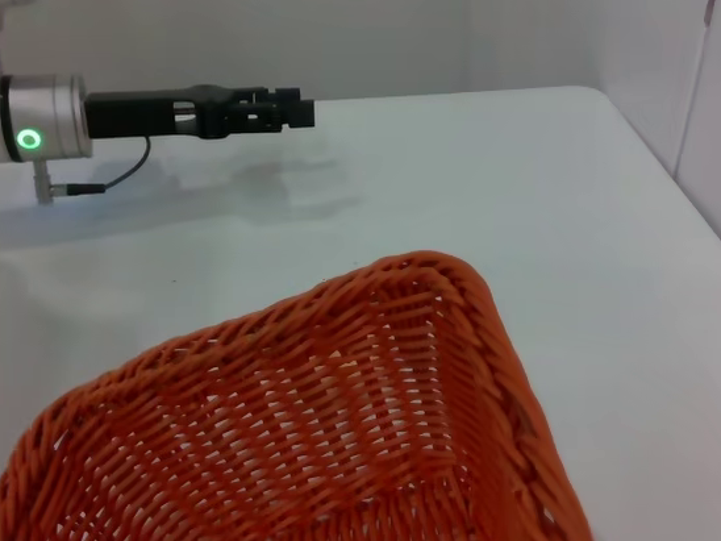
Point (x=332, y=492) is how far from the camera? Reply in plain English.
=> Roughly 0.404 metres.
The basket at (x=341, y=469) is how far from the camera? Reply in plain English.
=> Roughly 0.402 metres.
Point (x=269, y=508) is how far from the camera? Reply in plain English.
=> Roughly 0.394 metres.
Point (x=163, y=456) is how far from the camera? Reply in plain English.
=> Roughly 0.366 metres.
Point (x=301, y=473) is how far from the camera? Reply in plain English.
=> Roughly 0.394 metres.
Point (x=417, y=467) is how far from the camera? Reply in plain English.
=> Roughly 0.412 metres.
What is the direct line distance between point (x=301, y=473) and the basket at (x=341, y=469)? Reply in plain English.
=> Roughly 0.021 metres in a straight line.
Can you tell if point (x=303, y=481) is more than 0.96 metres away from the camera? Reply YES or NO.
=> NO
